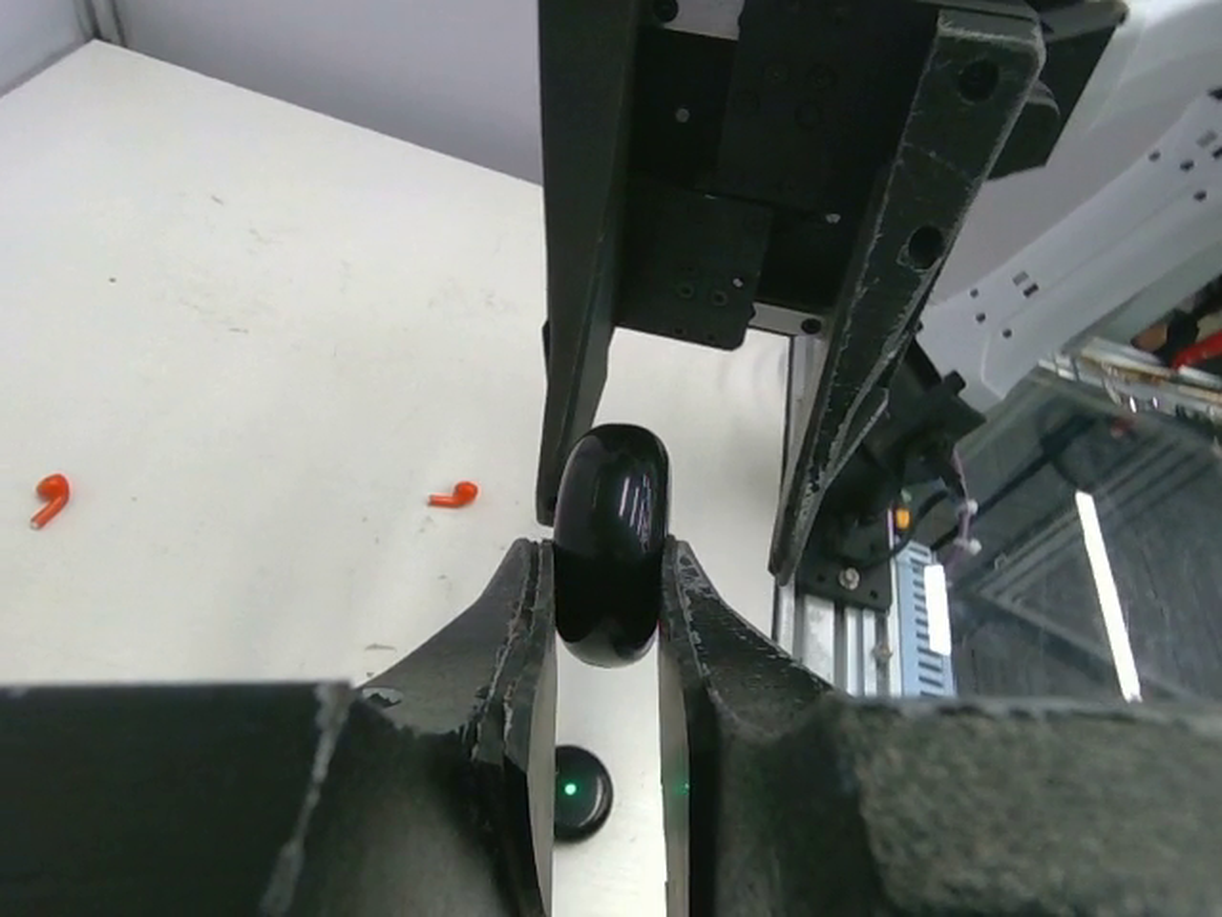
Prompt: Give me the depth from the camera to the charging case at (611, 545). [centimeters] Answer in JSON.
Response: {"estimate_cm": 13.2}

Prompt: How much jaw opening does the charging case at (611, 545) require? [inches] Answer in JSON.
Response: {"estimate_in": 0.8}

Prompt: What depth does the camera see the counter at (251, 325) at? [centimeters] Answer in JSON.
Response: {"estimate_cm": 53.9}

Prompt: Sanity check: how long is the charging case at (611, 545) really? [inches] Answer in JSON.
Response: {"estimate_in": 1.8}

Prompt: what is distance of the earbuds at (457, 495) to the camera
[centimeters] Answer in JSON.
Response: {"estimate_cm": 49.2}

